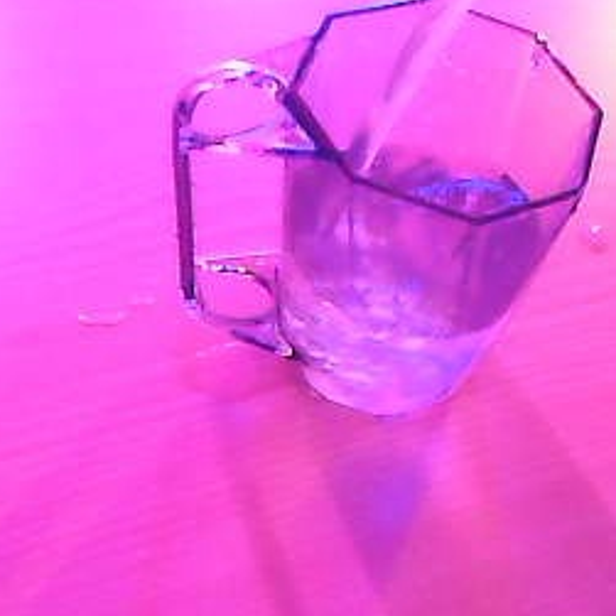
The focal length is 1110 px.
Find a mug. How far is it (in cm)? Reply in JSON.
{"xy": [418, 222], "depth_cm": 27.0}
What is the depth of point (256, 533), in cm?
31.5
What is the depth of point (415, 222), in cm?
27.0
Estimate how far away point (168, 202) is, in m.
0.380
